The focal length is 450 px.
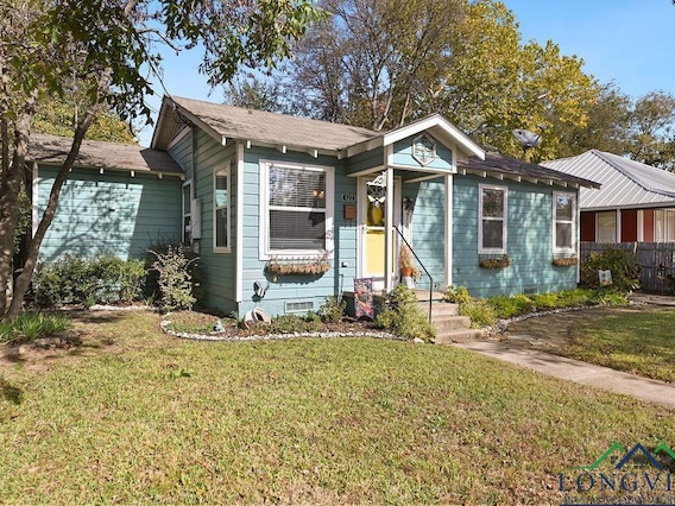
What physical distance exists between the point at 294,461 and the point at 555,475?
1752 millimetres

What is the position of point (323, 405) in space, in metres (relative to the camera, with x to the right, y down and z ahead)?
(-0.12, 1.38, 4.06)

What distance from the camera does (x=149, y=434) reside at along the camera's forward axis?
135 inches

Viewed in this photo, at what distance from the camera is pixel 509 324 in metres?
8.73

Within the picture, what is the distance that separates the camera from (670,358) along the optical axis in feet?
19.5

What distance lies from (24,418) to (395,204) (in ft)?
23.6

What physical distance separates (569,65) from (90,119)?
80.0ft

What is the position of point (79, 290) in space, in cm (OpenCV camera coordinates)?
(-522, 76, 912)

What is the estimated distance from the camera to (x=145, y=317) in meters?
8.16

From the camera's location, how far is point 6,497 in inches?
105

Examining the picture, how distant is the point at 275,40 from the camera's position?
617 cm

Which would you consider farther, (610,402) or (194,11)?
(194,11)

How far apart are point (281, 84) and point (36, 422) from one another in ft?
72.0

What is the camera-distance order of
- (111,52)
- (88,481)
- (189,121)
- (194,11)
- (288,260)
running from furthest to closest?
(189,121), (288,260), (194,11), (111,52), (88,481)

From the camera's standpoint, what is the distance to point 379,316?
24.7 feet

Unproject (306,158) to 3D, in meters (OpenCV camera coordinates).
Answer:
(-0.57, -1.72, 8.19)

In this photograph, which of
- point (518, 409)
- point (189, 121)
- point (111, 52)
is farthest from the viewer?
point (189, 121)

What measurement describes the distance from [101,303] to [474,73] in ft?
66.8

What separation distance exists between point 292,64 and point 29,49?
1690cm

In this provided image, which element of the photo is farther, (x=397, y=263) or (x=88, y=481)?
(x=397, y=263)

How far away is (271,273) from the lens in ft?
25.6

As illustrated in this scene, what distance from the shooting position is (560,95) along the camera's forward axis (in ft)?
79.3
